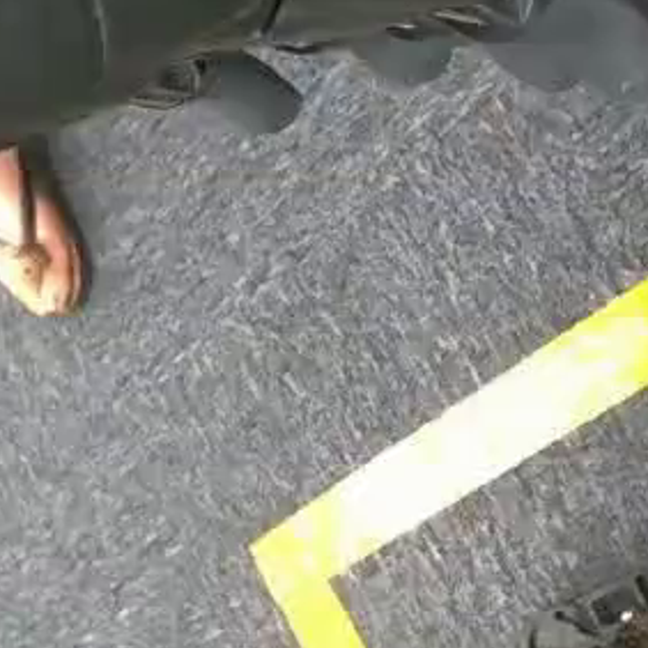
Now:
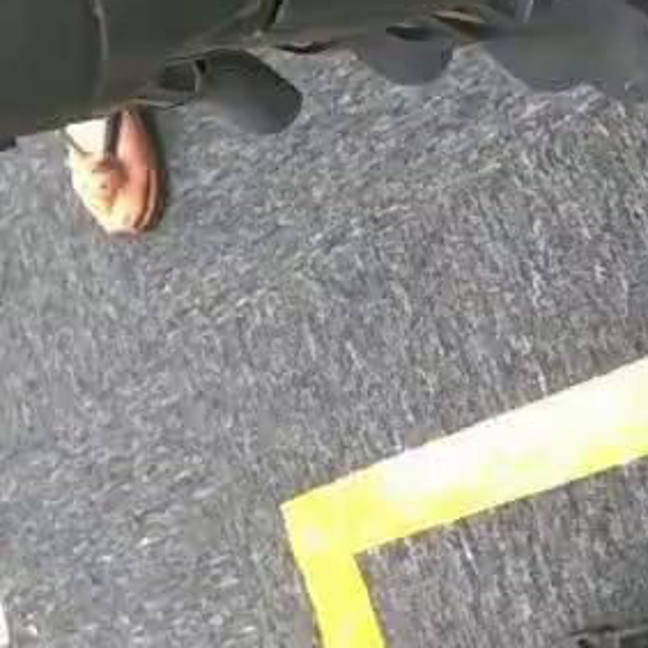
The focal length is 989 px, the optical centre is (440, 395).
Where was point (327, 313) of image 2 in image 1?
[262, 351]
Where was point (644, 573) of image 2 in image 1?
[604, 536]
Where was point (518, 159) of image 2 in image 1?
[414, 170]
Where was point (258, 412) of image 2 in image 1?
[213, 461]
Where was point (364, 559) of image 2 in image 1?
[338, 582]
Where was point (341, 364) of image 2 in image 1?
[283, 397]
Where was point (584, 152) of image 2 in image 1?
[474, 151]
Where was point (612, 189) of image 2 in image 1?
[505, 180]
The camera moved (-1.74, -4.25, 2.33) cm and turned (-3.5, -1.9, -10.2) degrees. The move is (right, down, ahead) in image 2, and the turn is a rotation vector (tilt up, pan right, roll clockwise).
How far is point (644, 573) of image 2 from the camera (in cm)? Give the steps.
In image 1: (604, 536)
Lens distortion: small
Corrected for the turn = (604, 536) rotated by (3.5, 1.9, 10.2) degrees = (614, 505)
Disparity in y = 505 - 573 = -68 px
Pixels from centre = 505 - 395 = 110 px
Depth = (focal length * move down - pixels from centre * move ahead) / disparity = (989 * (-4.25) - 110 * 2.33) / (-68) = (-4203.25 - 256.3) / (-68) = -4459.55 / (-68) = 65.6 cm
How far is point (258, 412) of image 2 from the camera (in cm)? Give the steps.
In image 1: (213, 461)
Lens distortion: small
Corrected for the turn = (213, 461) rotated by (3.5, 1.9, 10.2) degrees = (245, 363)
Disparity in y = 363 - 412 = -49 px
Pixels from centre = 363 - 395 = -32 px
Depth = (focal length * move down - pixels from centre * move ahead) / disparity = (989 * (-4.25) - (-32) * 2.33) / (-49) = (-4203.25 - (-74.56)) / (-49) = -4128.69 / (-49) = 84.3 cm
